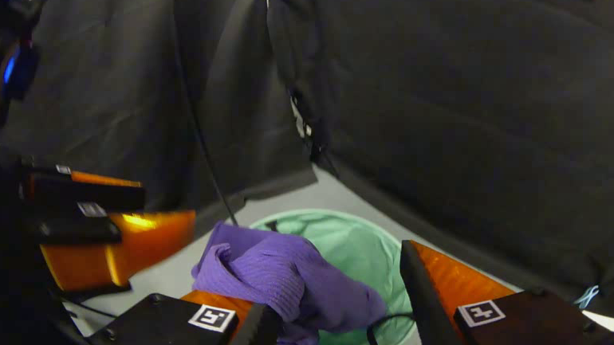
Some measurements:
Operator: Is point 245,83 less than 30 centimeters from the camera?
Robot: nope
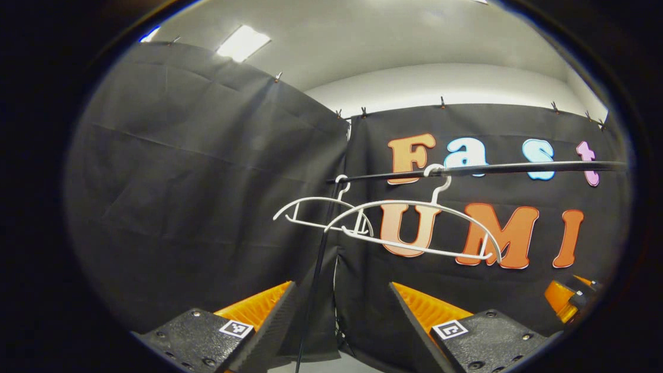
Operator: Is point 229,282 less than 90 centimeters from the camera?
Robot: yep
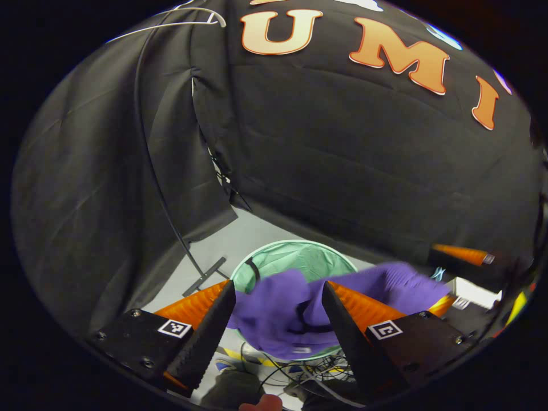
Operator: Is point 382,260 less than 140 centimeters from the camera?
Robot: yep
